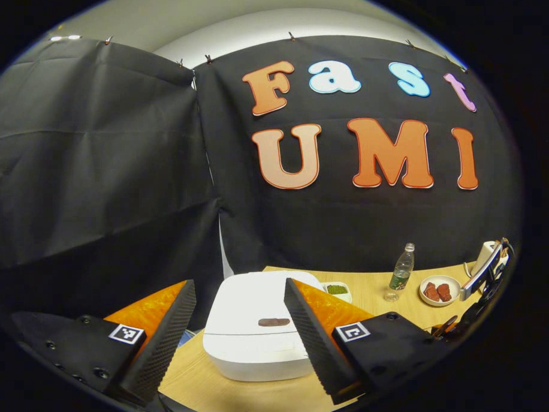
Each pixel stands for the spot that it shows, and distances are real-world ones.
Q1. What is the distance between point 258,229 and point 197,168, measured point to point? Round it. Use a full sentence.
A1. The segment joining point 258,229 and point 197,168 has a length of 0.51 m.

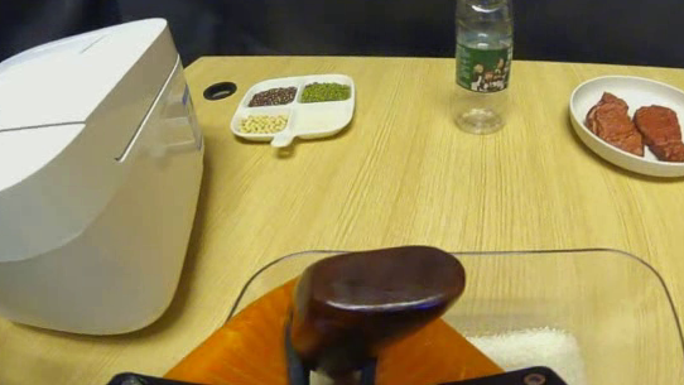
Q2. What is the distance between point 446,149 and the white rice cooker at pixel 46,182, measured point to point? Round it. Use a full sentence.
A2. The segment joining point 446,149 and the white rice cooker at pixel 46,182 has a length of 0.39 m.

